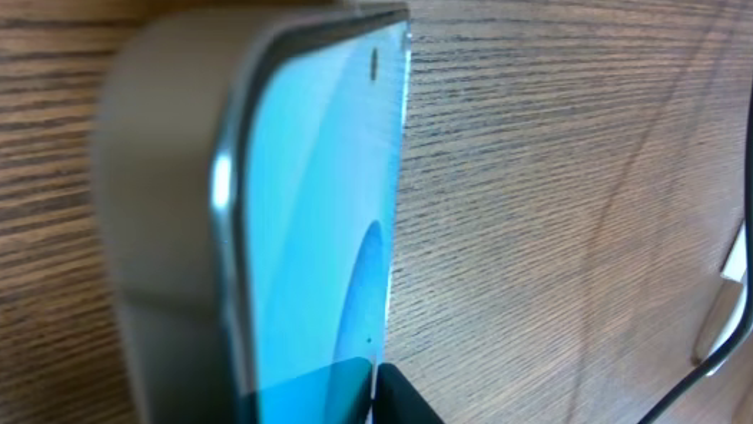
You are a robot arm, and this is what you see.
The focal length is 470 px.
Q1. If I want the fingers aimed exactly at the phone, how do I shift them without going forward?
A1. Go 0.1 inches left and 2.4 inches up.

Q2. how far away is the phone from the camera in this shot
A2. It's 2.6 inches away.

